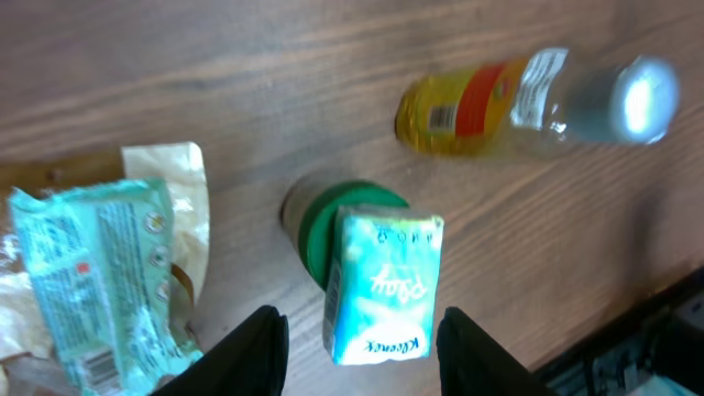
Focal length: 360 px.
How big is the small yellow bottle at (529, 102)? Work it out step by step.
Real span ≈ 16.1 cm
Edge pixels: (402, 102), (677, 102)
Apparent span = 677 - 402 = 275 px
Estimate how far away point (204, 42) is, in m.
0.224
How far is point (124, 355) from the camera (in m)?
0.192
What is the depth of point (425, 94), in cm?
24.6
